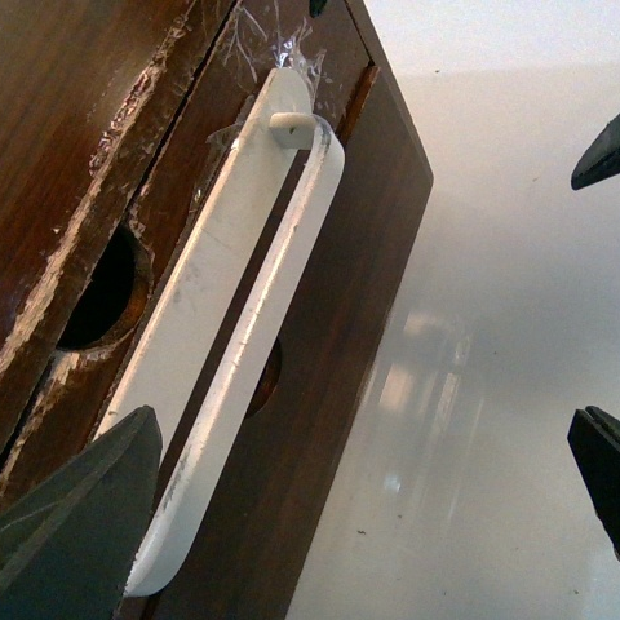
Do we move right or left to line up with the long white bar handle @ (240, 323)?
left
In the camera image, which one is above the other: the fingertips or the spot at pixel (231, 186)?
the spot at pixel (231, 186)
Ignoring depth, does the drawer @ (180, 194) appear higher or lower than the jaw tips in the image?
higher
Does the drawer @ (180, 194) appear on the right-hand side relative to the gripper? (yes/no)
no
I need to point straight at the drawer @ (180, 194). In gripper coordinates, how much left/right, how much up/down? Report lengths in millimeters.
left: 52 mm; up: 20 mm
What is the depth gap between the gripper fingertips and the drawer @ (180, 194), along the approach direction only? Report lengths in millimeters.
around 87 mm
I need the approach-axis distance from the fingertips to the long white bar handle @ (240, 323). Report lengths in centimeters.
around 5.7 cm
